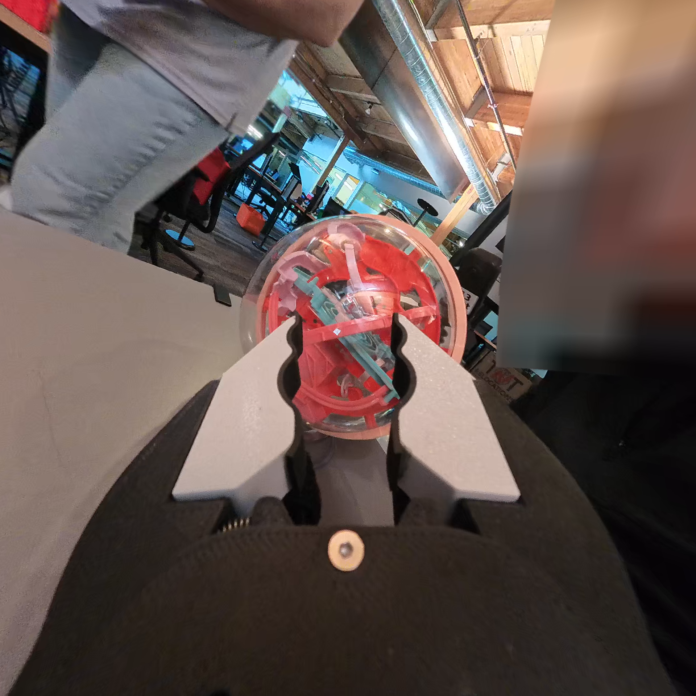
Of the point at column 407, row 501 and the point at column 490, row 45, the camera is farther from the point at column 490, row 45.
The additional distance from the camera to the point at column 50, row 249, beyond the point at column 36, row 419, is 103 millimetres.
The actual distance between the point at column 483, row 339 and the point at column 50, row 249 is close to 4034 millimetres.
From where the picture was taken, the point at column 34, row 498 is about 120 millimetres away.
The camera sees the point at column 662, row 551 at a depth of 224 millimetres.
